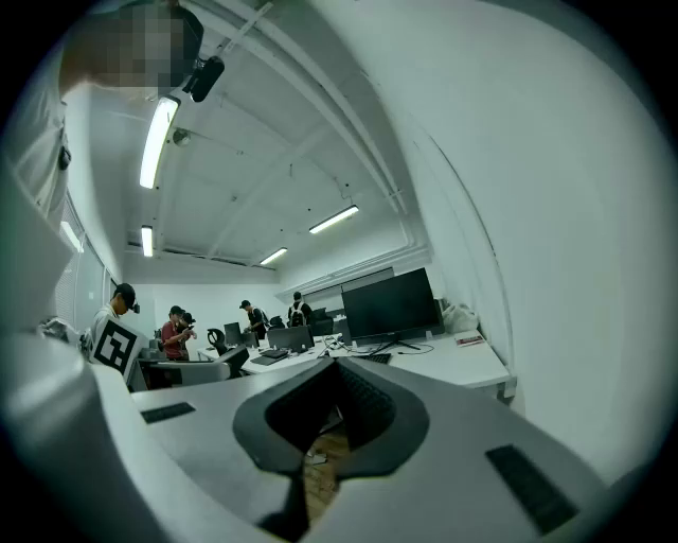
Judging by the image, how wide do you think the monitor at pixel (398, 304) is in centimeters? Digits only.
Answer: 37.3
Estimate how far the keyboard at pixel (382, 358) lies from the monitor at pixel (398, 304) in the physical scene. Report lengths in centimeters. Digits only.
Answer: 33.7
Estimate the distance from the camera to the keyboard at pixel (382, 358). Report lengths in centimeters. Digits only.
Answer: 80.8
